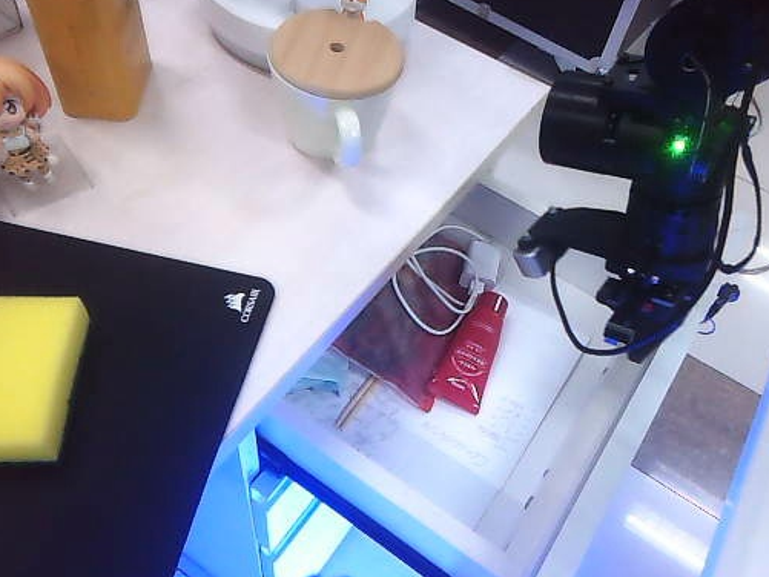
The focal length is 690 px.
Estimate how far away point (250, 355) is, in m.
0.46
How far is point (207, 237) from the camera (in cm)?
51.8
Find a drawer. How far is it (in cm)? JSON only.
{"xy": [507, 447], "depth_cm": 63.1}
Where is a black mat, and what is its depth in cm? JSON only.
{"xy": [125, 447], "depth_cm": 41.5}
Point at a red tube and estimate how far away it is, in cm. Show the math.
Location: (468, 355)
Endpoints: (449, 342), (496, 356)
Apparent size = √((496 − 449)² + (356 − 342)²) = 49 px
Real size ≈ 4.7 cm
Distance from the camera = focal length × real size ÷ apparent size = 690 × 4.7 ÷ 49 = 66.2 cm
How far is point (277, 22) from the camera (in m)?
0.60
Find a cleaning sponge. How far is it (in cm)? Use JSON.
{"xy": [0, 378], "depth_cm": 39.6}
